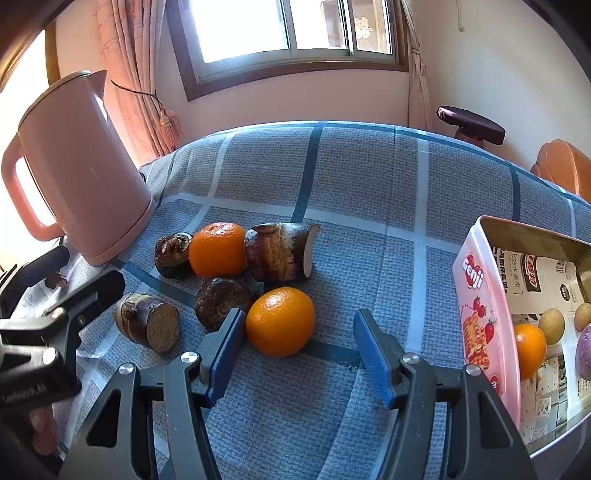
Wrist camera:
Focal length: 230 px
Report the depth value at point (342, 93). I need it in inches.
About 45.7 in.
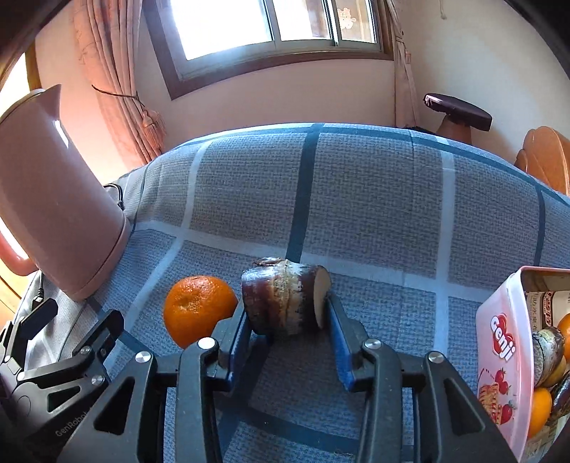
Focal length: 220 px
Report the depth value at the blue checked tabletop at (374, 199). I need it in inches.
About 5.4 in.
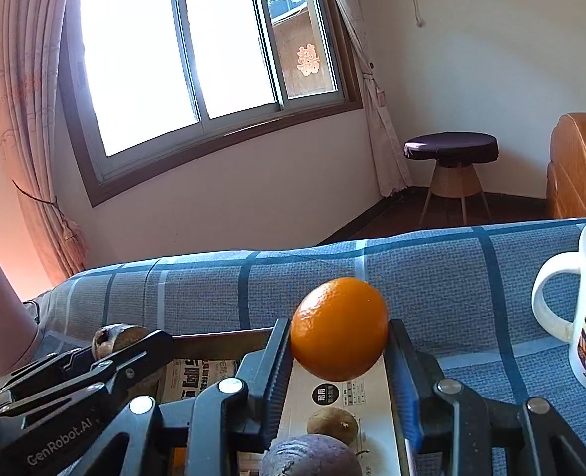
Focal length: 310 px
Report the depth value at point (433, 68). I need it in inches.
About 72.2 in.
